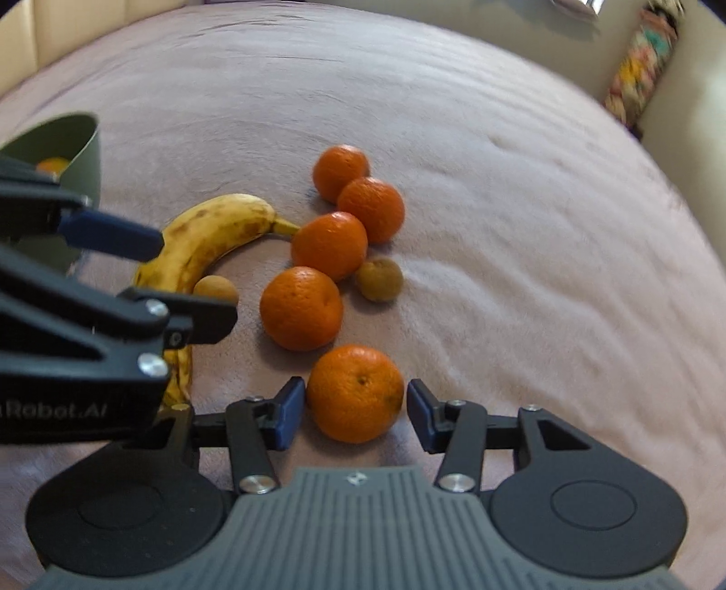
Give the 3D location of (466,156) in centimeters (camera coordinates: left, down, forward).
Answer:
(-11.5, -16.2, 33.1)

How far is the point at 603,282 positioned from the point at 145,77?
709mm

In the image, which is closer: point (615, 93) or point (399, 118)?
point (399, 118)

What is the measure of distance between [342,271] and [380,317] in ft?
0.113

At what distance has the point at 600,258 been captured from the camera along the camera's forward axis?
0.912 feet

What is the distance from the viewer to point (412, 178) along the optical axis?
0.287 m

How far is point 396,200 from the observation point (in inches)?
8.52

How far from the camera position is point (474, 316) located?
210 millimetres

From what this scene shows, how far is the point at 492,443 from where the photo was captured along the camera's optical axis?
0.087m

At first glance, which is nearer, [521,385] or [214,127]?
[521,385]

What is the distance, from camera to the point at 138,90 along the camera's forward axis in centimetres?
35.9

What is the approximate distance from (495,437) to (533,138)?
1.630ft

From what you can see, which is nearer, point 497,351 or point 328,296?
point 328,296

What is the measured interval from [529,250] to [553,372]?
0.363 ft

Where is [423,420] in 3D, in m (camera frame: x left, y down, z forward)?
(-0.021, 0.037, 0.106)

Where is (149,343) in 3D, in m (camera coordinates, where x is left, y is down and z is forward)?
(0.052, 0.009, 0.072)

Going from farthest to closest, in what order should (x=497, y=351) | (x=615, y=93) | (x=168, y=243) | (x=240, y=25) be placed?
(x=615, y=93) > (x=240, y=25) > (x=497, y=351) > (x=168, y=243)

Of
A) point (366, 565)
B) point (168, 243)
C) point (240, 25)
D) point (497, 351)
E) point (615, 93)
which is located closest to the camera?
point (366, 565)

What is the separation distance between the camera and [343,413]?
0.421 ft

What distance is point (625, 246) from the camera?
1.010 feet

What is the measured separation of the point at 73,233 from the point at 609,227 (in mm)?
475

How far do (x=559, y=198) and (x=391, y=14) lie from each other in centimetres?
199.4

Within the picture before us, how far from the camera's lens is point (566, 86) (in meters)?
0.879
